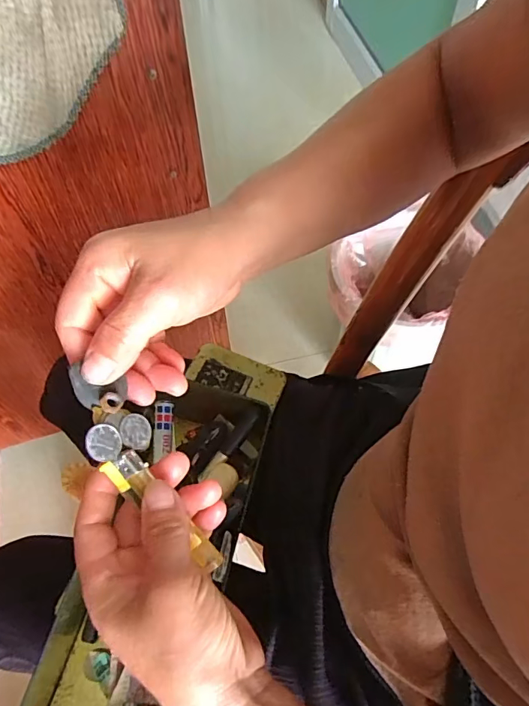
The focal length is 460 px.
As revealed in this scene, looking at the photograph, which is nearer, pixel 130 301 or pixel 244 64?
pixel 130 301

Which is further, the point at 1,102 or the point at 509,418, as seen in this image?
the point at 1,102

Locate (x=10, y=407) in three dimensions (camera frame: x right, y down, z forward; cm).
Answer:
(-41.6, 9.5, 72.9)

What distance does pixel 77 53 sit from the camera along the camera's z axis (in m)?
0.429

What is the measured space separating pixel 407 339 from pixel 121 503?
22.96 inches

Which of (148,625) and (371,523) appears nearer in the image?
(148,625)

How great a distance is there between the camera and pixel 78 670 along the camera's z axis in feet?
0.936

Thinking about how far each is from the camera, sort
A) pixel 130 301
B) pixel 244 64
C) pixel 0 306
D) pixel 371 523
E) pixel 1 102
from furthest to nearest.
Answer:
pixel 244 64 → pixel 0 306 → pixel 1 102 → pixel 371 523 → pixel 130 301

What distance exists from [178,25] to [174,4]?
1.6 centimetres

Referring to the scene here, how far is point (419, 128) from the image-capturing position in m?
0.332

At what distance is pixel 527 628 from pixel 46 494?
0.908 meters

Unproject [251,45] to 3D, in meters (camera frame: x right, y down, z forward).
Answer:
(-0.053, -1.049, 1.878)

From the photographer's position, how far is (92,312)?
9.28 inches

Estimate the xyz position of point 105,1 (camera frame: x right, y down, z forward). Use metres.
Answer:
(-0.124, -0.262, 0.410)

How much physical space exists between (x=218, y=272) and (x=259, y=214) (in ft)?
0.134

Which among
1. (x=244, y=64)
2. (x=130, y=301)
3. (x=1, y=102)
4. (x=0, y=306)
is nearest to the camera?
(x=130, y=301)

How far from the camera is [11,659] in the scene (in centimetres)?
34.8

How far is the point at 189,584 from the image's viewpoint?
0.600ft

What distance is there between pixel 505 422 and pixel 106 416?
185 mm

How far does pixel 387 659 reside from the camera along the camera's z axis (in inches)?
10.28

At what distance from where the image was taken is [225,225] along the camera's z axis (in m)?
0.245

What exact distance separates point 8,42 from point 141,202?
177 mm

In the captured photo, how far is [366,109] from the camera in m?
0.321
